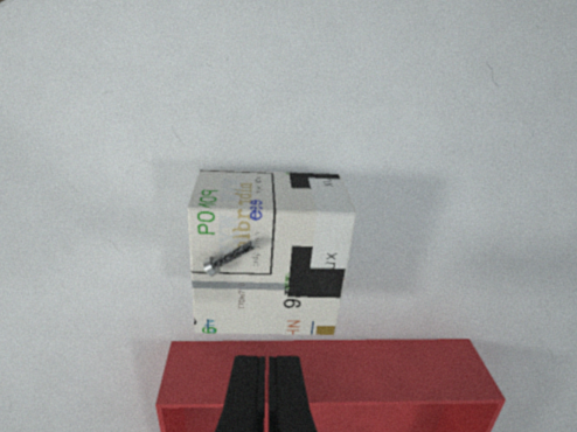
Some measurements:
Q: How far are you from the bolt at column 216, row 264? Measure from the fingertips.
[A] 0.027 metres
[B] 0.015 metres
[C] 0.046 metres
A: [C] 0.046 metres
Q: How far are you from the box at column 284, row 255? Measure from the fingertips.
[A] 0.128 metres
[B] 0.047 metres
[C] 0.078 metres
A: [B] 0.047 metres
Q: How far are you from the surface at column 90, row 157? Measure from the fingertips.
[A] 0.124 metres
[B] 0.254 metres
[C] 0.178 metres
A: [A] 0.124 metres
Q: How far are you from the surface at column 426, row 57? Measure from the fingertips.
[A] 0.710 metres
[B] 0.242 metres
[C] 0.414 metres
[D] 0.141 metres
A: [D] 0.141 metres
